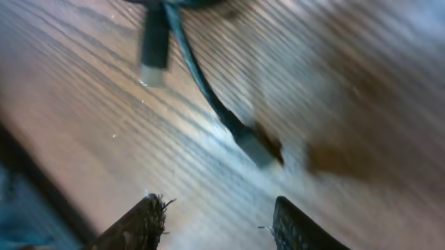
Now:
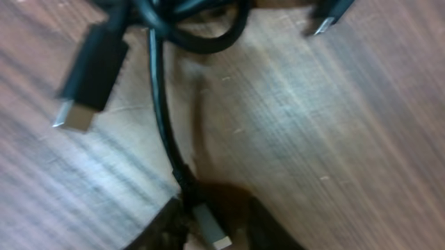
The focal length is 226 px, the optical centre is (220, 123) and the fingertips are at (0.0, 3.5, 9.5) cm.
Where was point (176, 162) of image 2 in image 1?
[219, 109]
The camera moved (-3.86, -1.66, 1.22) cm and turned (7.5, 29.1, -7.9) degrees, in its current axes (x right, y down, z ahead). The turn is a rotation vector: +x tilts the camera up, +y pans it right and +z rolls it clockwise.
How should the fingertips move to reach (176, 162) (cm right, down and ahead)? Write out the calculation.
In image 1: (219, 109)
Lens distortion: small
Without the rotation = (219, 109) rotated by (-7.5, -29.1, 7.9) degrees = (93, 130)
Shift in x = 93 - 176 = -83 px
Pixels from centre = 93 - 220 = -127 px
Depth = (focal length · move right - pixels from centre · move ahead) / shift = (226 · (-3.86) - (-127) · 1.22) / (-83) = (-872.36 - (-154.94)) / (-83) = -717.42 / (-83) = 8.6 cm
Right of the camera = (x - centre x) · depth / focal length = (176 - 220) · 8.6 / 226 = -1.7 cm
Down from the camera = (y - centre y) · depth / focal length = (162 - 123) · 8.6 / 226 = 1.5 cm
Offset = (right, down, depth) - fingertips = (-1.7, 1.5, 8.6) - (0.0, 3.5, 9.5) = (-1.7, -2.0, -0.9) cm
Between the fingers? no
